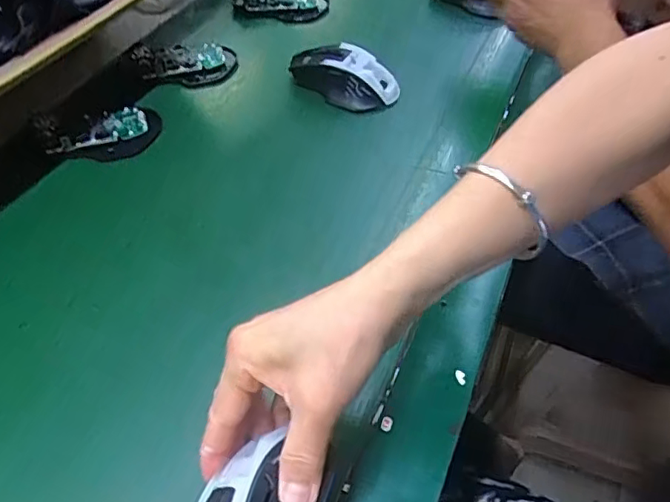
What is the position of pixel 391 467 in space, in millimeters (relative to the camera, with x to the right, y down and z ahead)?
(34, 130, 343)

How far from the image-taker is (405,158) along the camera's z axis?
55.3cm

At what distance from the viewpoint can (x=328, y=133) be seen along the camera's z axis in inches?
21.93

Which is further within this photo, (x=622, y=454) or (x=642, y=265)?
(x=622, y=454)

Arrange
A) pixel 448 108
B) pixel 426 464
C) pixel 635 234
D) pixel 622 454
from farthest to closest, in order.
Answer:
pixel 622 454 > pixel 448 108 > pixel 635 234 > pixel 426 464

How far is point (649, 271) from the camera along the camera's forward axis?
599mm

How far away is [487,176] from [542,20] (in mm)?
361

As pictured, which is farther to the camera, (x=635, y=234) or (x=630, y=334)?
(x=630, y=334)

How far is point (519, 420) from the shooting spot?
40.36 inches

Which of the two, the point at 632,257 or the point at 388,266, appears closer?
the point at 388,266

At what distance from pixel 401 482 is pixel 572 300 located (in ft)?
1.243

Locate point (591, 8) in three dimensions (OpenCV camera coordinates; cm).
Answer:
(24.3, -23.0, 53.5)

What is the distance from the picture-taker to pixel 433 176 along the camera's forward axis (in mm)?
515

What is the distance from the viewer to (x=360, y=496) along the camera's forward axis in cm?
33.1

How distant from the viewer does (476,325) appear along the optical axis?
0.405 metres

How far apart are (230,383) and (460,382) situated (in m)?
0.166

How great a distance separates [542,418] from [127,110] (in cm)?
85.9

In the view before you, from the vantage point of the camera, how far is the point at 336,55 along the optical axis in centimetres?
57.0

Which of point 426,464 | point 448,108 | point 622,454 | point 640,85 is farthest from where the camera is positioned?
point 622,454

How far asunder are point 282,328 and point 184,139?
0.324 metres

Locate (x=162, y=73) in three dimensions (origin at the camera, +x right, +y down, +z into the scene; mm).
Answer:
(-174, -180, 578)

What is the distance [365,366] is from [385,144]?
33.0 cm

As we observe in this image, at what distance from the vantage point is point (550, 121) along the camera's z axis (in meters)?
0.284
